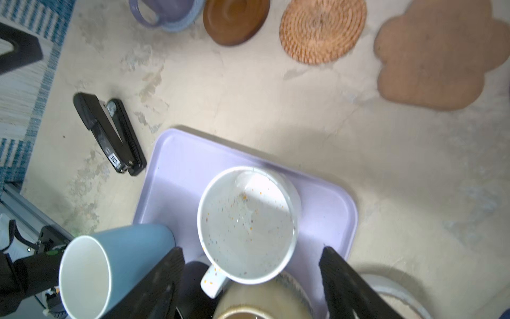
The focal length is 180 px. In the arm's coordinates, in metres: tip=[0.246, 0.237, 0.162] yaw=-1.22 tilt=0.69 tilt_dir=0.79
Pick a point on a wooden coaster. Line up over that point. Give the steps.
Wooden coaster: at (321, 25)
Spot straight below the gripper: (287, 215)
Error right in the picture ≈ 0.055 m
Error up in the picture ≈ 0.231 m
Picture right, in the arm's axes = (cos(yaw), sin(yaw)) = (cos(-1.22), sin(-1.22)) = (0.344, -0.939)
Picture up, in the arm's axes = (-sin(yaw), cos(yaw)) = (0.939, 0.344)
Move = error right * picture right + error up * picture up = 0.055 * (0.344, -0.939) + 0.231 * (0.939, 0.344) = (0.236, 0.028) m
New position = tip + move = (0.246, 0.237) + (0.236, 0.028) = (0.482, 0.265) m
Length of the move = sqrt(0.236^2 + 0.028^2) = 0.238 m
Lined up before moving (within 0.02 m)? 0.238 >= 0.02, so no
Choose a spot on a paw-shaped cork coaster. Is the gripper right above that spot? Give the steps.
Paw-shaped cork coaster: at (438, 45)
Spot straight below the gripper: (287, 215)
Error right in the picture ≈ 0.169 m
Error up in the picture ≈ 0.174 m
Picture right, in the arm's axes = (cos(yaw), sin(yaw)) = (cos(-1.22), sin(-1.22)) = (0.344, -0.939)
Picture up, in the arm's axes = (-sin(yaw), cos(yaw)) = (0.939, 0.344)
Move = error right * picture right + error up * picture up = 0.169 * (0.344, -0.939) + 0.174 * (0.939, 0.344) = (0.222, -0.099) m
New position = tip + move = (0.246, 0.237) + (0.222, -0.099) = (0.468, 0.138) m
Length of the move = sqrt(0.222^2 + (-0.099)^2) = 0.243 m
Lined up (within 0.02 m)? 0.243 >= 0.02, so no
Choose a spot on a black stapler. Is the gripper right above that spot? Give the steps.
Black stapler: at (105, 118)
Spot straight below the gripper: (287, 215)
Error right in the picture ≈ -0.296 m
Error up in the picture ≈ 0.142 m
Picture right, in the arm's axes = (cos(yaw), sin(yaw)) = (cos(-1.22), sin(-1.22)) = (0.344, -0.939)
Picture up, in the arm's axes = (-sin(yaw), cos(yaw)) = (0.939, 0.344)
Move = error right * picture right + error up * picture up = -0.296 * (0.344, -0.939) + 0.142 * (0.939, 0.344) = (0.032, 0.327) m
New position = tip + move = (0.246, 0.237) + (0.032, 0.327) = (0.278, 0.564) m
Length of the move = sqrt(0.032^2 + 0.327^2) = 0.329 m
Lined up (within 0.02 m)? 0.329 >= 0.02, so no
